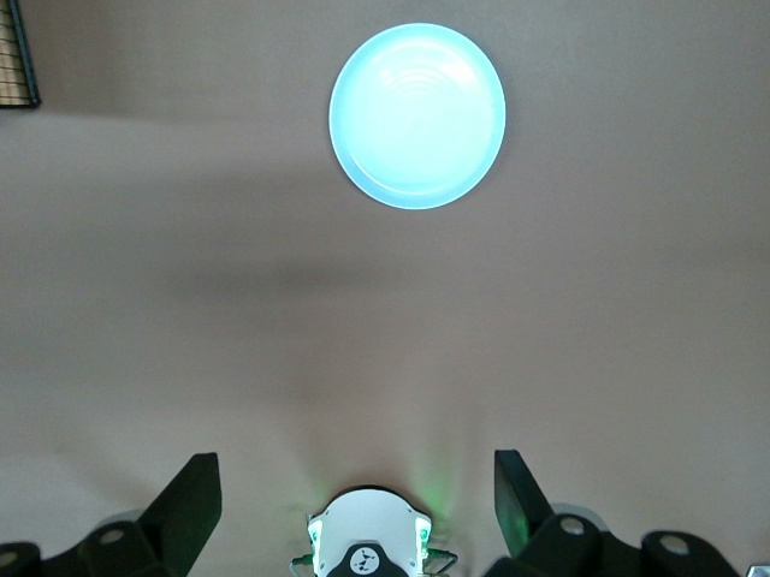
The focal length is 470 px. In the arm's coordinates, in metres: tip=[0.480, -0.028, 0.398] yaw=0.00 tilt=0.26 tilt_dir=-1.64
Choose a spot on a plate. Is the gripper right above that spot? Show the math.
Plate: at (418, 117)
Where the gripper would land: (381, 214)
Error right in the image ≈ 0.040 m
Error up in the image ≈ 0.106 m
Image right, in the arm's axes = (cos(yaw), sin(yaw)) = (cos(0.00), sin(0.00)) = (1.000, 0.000)
Image up, in the arm's axes = (-sin(yaw), cos(yaw)) = (0.000, 1.000)
Move = error right × image right + error up × image up = 0.040 × (1.000, 0.000) + 0.106 × (0.000, 1.000) = (0.040, 0.106) m
Target = tip + move = (0.480, -0.028) + (0.040, 0.106) = (0.520, 0.078) m
Distance to move = √(0.040² + 0.106²) = 0.113 m
Lined up (within 0.02 m)? 0.113 ≥ 0.02, so no
